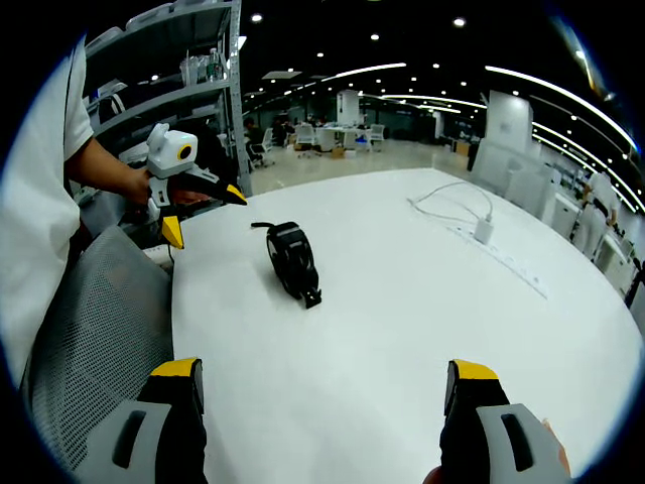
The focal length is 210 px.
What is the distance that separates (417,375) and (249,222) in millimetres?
446

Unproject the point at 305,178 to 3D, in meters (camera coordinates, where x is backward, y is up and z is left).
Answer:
(-2.766, 1.048, 0.268)

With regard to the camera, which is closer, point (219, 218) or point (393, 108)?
point (219, 218)

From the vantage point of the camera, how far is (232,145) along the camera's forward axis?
97.6 cm

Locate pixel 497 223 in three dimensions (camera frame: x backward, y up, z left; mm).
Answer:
(-468, 95, -499)

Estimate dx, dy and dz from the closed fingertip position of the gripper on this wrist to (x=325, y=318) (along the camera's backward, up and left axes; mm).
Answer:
(-128, -14, 5)

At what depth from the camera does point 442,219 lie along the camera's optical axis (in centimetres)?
46.3

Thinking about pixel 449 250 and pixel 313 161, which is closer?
pixel 449 250

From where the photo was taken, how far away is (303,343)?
0.23 metres

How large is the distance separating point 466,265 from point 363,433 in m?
0.32

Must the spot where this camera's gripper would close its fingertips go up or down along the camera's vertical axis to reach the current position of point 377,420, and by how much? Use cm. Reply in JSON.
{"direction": "down", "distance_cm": 9.4}

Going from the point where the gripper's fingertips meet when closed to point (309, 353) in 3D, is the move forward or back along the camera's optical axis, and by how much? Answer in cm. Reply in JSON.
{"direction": "forward", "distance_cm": 9.0}

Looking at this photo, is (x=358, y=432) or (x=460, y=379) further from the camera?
(x=358, y=432)

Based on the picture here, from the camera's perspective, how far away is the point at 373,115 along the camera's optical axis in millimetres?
4698

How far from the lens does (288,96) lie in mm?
4461

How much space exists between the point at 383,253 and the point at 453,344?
0.625ft

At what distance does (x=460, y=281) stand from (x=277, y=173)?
3.21m

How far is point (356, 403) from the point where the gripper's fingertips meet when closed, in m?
0.10

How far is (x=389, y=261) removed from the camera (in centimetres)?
33.8

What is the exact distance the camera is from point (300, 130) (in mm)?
3913

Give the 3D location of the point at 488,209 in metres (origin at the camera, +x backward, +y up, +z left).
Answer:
(-0.541, 0.154, -0.535)

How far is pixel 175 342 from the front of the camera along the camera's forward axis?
21.6cm

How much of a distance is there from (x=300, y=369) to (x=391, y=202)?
0.46 metres

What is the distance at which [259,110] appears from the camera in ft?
14.54

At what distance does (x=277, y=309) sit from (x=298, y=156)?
4.23 meters

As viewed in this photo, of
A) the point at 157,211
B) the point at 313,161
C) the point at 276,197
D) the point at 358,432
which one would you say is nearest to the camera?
the point at 358,432

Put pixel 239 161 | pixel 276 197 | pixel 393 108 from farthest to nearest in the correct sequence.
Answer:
pixel 393 108 → pixel 239 161 → pixel 276 197
